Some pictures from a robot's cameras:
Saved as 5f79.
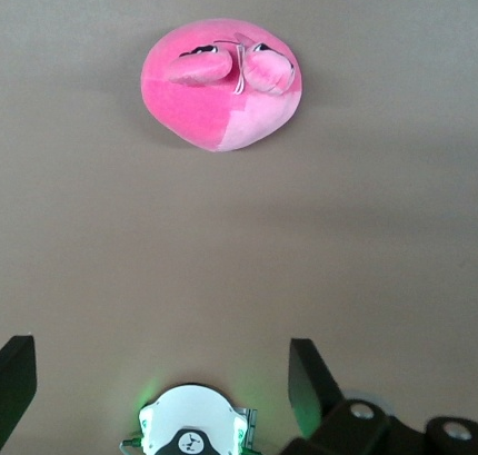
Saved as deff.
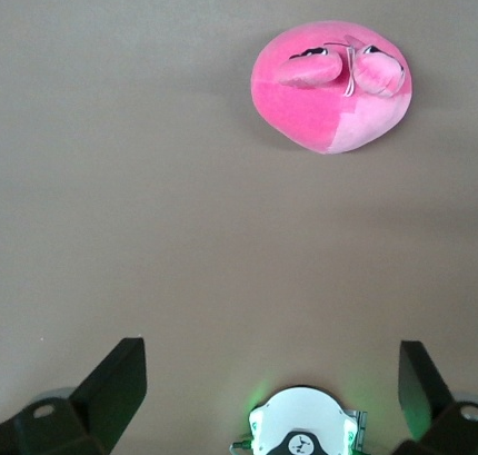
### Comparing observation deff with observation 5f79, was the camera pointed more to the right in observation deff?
no

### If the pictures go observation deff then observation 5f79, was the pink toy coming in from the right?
yes

